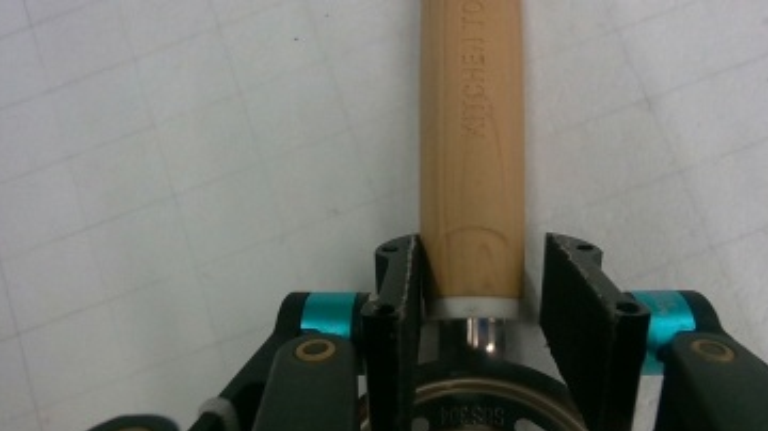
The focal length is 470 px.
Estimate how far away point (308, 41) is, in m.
0.119
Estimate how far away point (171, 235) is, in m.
0.115
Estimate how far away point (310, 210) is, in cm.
11.4
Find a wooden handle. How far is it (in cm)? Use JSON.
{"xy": [470, 88], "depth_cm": 8.7}
